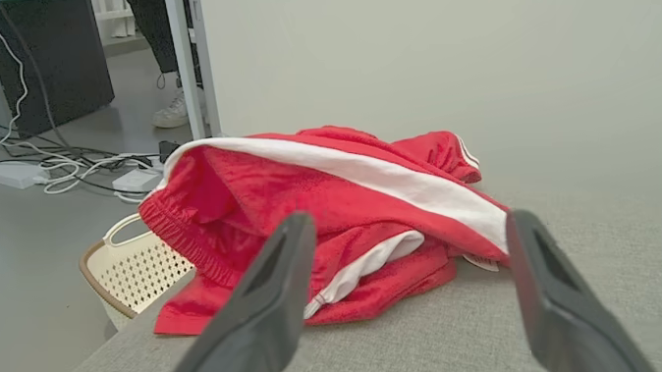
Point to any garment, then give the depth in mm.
(328, 223), 306 millimeters
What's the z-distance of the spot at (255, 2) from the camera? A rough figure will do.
The spot at (255, 2) sits about 915 millimeters away.
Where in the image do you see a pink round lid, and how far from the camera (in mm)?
I can't tell, because I don't see any pink round lid.
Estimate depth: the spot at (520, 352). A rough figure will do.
The depth is 264 millimeters.
